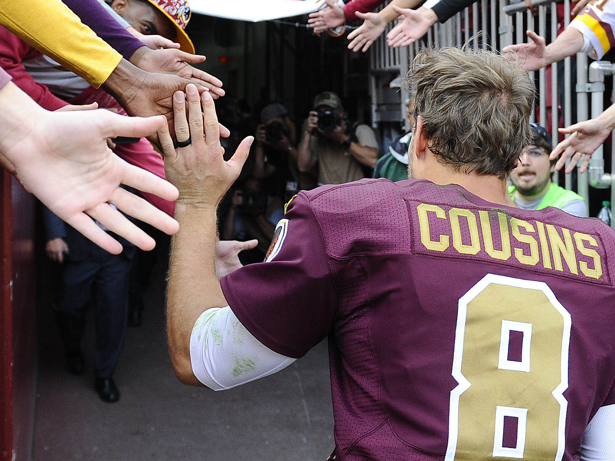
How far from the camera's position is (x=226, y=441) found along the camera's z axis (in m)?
5.42

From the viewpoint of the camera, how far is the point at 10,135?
1.14 meters

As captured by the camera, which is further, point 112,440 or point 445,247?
point 112,440

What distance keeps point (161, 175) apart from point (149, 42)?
1.49 meters

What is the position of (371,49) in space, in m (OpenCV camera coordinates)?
(0.61, -1.72, 8.82)

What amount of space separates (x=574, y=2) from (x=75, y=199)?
397cm

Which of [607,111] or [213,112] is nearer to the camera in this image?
[213,112]

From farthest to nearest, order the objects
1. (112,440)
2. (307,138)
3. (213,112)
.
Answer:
(307,138) > (112,440) > (213,112)

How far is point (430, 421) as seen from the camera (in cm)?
164

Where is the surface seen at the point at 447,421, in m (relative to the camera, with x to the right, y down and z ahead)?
(0.25, 0.34, 1.64)

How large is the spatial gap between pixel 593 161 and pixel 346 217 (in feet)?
10.0

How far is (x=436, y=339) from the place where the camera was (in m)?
1.65

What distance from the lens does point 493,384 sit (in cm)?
167

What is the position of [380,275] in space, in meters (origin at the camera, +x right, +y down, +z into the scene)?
(0.13, 0.08, 1.68)

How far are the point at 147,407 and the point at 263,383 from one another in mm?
796

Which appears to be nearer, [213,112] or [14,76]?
[213,112]

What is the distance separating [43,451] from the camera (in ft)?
17.3

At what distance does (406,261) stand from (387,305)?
89mm

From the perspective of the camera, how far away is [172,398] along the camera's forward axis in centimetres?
601

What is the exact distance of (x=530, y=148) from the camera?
14.7 feet

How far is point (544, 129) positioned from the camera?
4.82 metres

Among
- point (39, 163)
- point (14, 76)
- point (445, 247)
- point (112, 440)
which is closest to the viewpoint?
point (39, 163)

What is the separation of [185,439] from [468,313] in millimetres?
4027
